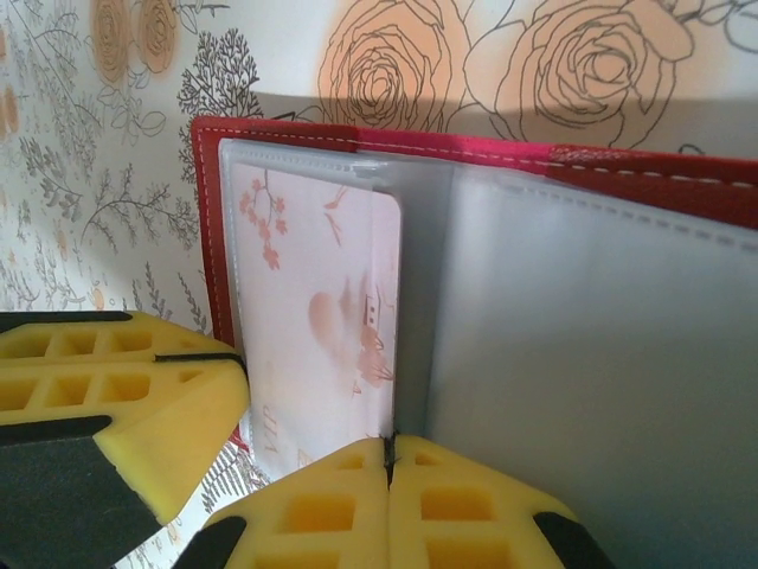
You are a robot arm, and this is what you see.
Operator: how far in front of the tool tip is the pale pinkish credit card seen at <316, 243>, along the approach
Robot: Roughly 18 mm.
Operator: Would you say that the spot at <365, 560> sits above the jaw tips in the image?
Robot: No.
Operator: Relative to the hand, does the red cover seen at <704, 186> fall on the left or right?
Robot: Right.
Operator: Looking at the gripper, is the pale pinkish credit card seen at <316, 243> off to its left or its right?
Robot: Looks like left.
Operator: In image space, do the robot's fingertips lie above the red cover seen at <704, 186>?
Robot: No.
